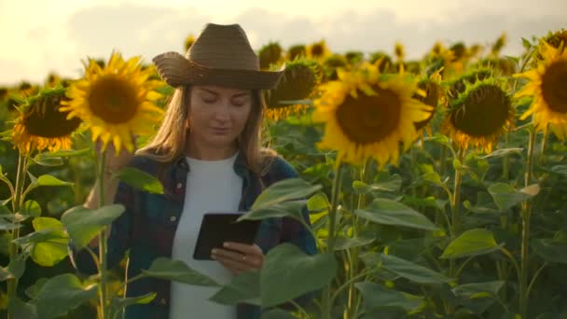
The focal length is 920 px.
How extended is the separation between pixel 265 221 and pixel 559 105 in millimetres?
1071

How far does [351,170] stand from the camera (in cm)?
382

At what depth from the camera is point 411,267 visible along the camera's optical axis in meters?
2.40

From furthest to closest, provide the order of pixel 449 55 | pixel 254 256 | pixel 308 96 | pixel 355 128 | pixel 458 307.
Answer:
1. pixel 449 55
2. pixel 308 96
3. pixel 458 307
4. pixel 254 256
5. pixel 355 128

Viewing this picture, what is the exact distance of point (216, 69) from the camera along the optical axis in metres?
3.00

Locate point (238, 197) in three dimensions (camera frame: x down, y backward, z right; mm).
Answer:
(132, -3203, -158)

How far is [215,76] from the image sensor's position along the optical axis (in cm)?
300

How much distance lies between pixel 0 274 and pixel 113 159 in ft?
2.21

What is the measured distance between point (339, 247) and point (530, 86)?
0.91 meters

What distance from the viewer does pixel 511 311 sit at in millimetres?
3521

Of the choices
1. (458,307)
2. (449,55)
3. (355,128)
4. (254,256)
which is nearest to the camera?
(355,128)

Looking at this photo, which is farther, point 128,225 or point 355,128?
point 128,225

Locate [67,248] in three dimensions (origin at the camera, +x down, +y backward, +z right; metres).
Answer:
(0.30, -3.09, -0.73)

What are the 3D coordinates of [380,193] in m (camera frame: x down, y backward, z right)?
(0.12, -3.27, 0.34)

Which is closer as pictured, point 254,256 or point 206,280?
point 206,280

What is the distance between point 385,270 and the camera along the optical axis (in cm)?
245

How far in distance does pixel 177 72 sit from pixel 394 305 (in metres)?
1.22

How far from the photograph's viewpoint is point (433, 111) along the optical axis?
3.19 meters

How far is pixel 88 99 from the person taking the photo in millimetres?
2324

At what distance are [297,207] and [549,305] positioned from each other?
6.29 ft

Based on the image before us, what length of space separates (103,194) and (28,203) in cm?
104

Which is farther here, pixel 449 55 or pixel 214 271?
pixel 449 55

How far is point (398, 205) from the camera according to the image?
2.25m
